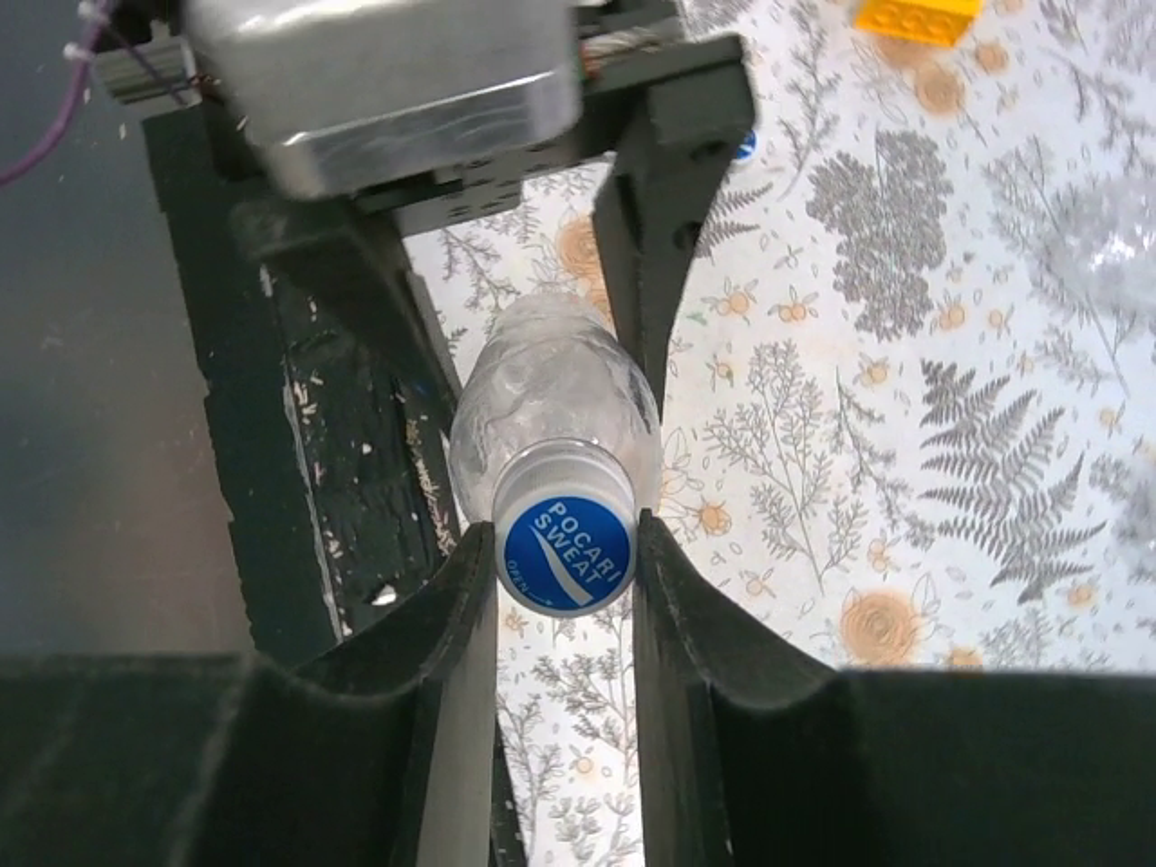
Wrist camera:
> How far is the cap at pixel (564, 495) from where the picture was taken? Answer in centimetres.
Looks like 13.5 cm.
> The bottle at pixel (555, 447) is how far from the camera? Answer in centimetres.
It's about 15.4 cm away.
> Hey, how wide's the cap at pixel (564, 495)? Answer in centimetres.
It measures about 2.7 cm.
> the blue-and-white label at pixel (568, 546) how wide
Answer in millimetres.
Looks like 24 mm.
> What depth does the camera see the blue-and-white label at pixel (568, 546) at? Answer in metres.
Looks like 0.138 m.
